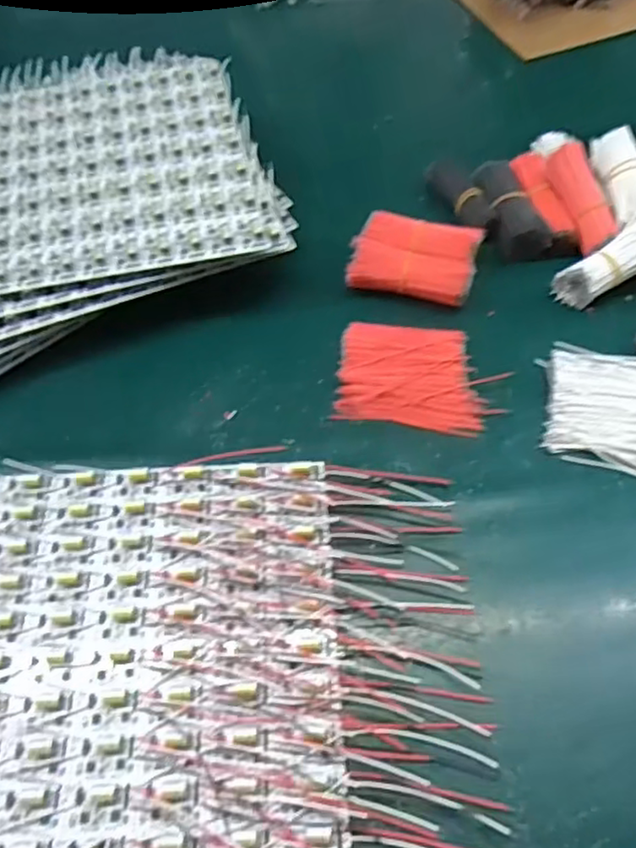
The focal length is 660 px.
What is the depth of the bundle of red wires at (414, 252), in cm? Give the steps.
Opposite edges: (352, 247), (474, 270)
Physical size ≈ 9.6 cm
Size in the image = sqrt((474 - 352)^2 + (270 - 247)^2) = 124 px
Depth = focal length * physical size / size in the image = 660 * 9.6 / 124 = 51.1 cm
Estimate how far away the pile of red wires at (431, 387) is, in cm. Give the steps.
Opposite edges: (341, 352), (509, 375)
Physical size ≈ 11.9 cm
Size in the image = sqrt((509 - 341)^2 + (375 - 352)^2) = 170 px
Depth = focal length * physical size / size in the image = 660 * 11.9 / 170 = 46.2 cm
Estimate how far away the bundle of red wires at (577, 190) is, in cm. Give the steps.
Opposite edges: (559, 146), (603, 244)
Physical size ≈ 8.5 cm
Size in the image = sqrt((603 - 559)^2 + (244 - 146)^2) = 107 px
Depth = focal length * physical size / size in the image = 660 * 8.5 / 107 = 52.4 cm
